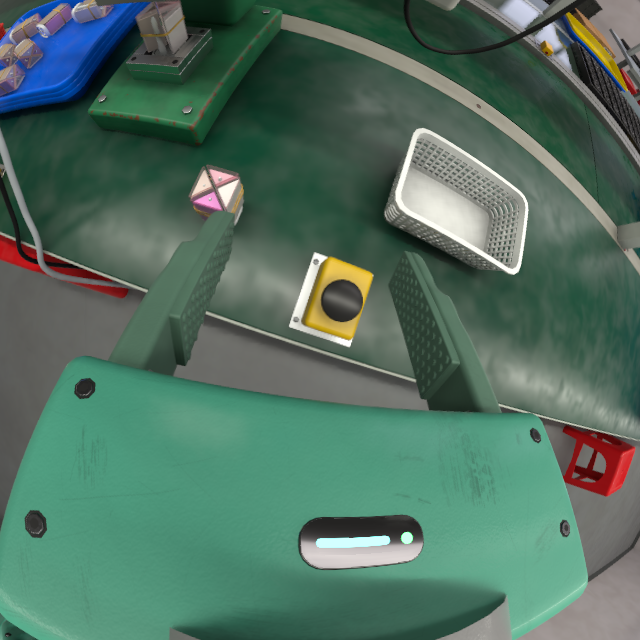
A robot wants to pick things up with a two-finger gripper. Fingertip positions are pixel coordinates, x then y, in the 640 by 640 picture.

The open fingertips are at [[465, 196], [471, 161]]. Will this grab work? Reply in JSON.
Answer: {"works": true}

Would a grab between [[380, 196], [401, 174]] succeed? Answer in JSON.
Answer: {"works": false, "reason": "too_narrow"}

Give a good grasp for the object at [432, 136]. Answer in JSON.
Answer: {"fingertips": [[373, 179], [408, 190]]}

